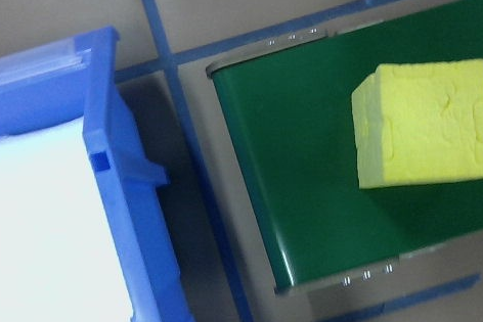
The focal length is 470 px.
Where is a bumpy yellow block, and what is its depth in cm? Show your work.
Pixel: (421, 115)
Opposite edges: (417, 65), (426, 182)
Size in the image = sqrt((426 - 417)^2 + (182 - 65)^2) = 117 px
Actual size: about 6.1 cm
Distance = focal length * actual size / size in the image = 470 * 6.1 / 117 = 24.5 cm
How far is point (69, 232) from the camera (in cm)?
34.3
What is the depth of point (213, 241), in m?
0.37
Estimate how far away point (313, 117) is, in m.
0.30
